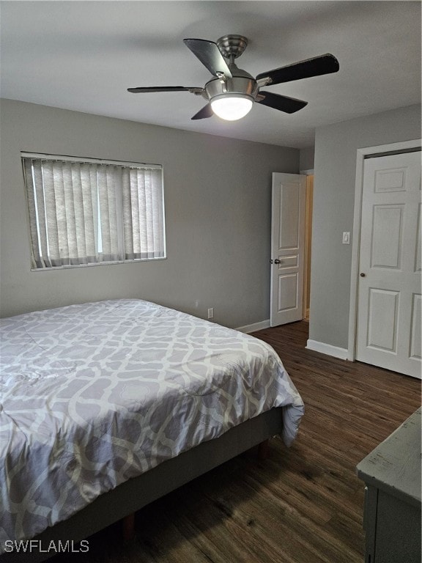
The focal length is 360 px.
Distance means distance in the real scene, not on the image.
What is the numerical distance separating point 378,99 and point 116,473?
3145mm

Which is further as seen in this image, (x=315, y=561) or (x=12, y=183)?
(x=12, y=183)

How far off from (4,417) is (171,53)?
1993 mm

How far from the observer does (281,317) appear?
15.9 ft

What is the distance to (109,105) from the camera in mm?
2879

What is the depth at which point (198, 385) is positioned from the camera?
5.57 feet

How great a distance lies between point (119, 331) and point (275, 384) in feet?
3.45

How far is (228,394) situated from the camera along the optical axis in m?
1.81

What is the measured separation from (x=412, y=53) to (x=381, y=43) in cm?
26

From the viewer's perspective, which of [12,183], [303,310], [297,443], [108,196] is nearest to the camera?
[297,443]

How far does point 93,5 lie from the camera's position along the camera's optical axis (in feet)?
5.12

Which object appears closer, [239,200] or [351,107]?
[351,107]

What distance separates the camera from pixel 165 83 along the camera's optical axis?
2459mm

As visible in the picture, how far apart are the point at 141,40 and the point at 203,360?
1.70 m

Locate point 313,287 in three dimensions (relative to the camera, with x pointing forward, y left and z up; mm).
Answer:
(3949, -1130, -69)

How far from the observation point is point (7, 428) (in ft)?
4.18

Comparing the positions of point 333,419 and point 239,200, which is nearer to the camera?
point 333,419

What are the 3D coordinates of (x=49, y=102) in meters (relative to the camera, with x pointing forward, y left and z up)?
(2.77, 1.25, 1.39)

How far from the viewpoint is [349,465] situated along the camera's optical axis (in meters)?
2.12

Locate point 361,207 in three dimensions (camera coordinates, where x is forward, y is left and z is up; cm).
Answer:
(345, -145, 72)

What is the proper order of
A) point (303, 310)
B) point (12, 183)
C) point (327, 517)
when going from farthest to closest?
point (303, 310)
point (12, 183)
point (327, 517)

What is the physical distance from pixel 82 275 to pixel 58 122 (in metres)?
1.28

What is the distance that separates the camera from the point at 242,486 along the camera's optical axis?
1974 millimetres
